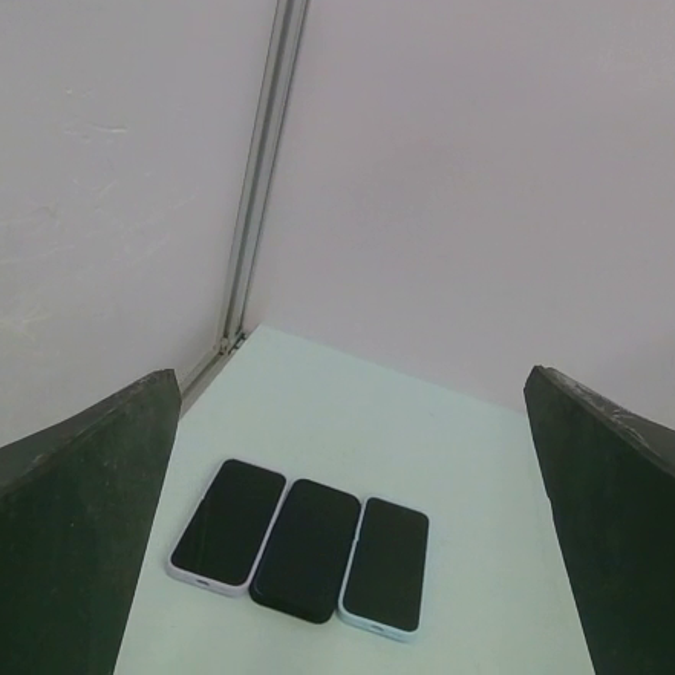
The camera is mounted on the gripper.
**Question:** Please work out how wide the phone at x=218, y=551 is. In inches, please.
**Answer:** 2.8 in

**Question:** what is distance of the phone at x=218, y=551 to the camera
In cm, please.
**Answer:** 53.3 cm

